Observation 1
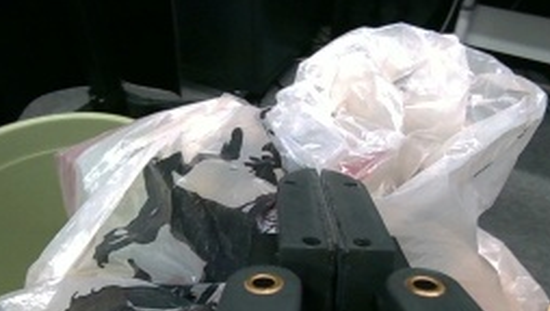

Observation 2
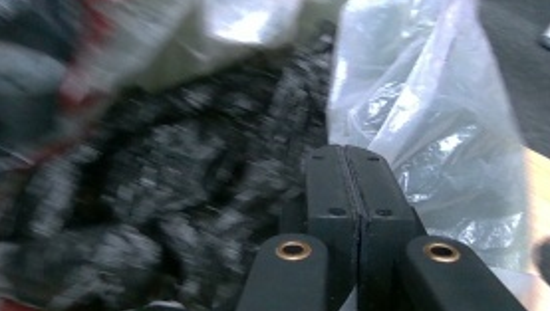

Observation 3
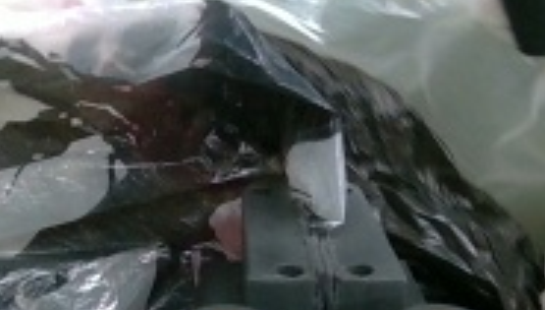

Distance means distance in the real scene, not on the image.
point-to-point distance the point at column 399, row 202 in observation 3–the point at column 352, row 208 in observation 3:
5.7 cm.
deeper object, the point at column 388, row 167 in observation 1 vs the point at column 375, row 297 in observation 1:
The point at column 388, row 167 in observation 1.
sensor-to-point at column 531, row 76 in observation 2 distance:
122.1 cm.
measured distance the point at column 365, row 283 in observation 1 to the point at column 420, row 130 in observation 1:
9.8 cm.
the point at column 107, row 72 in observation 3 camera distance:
11.8 cm.
